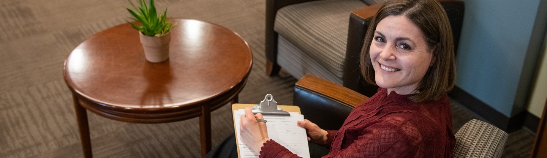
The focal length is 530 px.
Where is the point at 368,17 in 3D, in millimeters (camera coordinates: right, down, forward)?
(369, -239, 2051)

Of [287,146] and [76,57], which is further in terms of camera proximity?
[76,57]

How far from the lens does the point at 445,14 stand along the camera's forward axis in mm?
1196

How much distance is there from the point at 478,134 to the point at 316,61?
124 centimetres

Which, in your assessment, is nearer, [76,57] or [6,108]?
[76,57]

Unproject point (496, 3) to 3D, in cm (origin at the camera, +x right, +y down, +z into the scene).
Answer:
(96, -33, 227)

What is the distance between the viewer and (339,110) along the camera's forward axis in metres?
1.69

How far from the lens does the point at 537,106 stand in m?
2.43

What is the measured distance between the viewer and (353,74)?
2193 mm

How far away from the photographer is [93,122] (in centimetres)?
248

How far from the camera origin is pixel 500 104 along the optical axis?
97.1 inches

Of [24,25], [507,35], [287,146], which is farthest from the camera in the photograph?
[24,25]

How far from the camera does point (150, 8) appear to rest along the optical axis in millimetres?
1902

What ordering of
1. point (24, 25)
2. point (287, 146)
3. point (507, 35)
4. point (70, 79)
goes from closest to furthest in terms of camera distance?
point (287, 146) < point (70, 79) < point (507, 35) < point (24, 25)

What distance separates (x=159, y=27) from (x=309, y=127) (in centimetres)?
74

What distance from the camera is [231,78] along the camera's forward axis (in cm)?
195

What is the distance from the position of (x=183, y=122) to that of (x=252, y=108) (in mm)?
1029

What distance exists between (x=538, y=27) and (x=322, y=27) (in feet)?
2.98

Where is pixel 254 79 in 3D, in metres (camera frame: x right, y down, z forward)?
(-0.10, 0.00, 2.88)

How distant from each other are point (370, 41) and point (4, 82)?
2.15m

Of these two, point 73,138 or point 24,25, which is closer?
point 73,138

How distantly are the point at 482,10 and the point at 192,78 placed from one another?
133 cm

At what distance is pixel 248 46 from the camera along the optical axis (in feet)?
7.14
